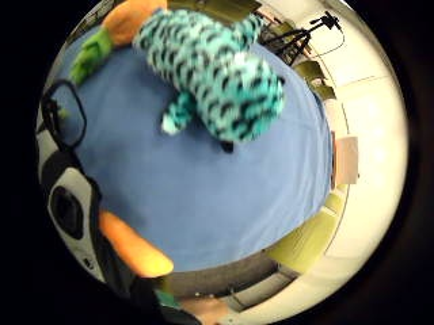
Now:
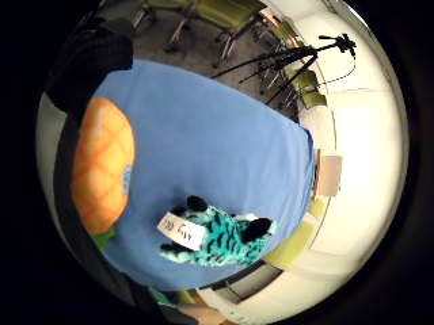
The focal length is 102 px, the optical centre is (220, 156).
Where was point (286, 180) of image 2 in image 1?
[298, 107]
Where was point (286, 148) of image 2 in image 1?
[288, 78]
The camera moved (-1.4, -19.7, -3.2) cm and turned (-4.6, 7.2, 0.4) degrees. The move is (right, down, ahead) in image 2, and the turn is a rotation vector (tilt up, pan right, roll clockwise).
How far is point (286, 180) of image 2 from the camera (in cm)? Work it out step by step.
Same point in image 1: (298, 107)
Lens distortion: too large to triangulate
Depth ≈ 23.2 cm
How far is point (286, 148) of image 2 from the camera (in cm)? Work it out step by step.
Same point in image 1: (288, 78)
Lens distortion: too large to triangulate
Depth ≈ 22.5 cm
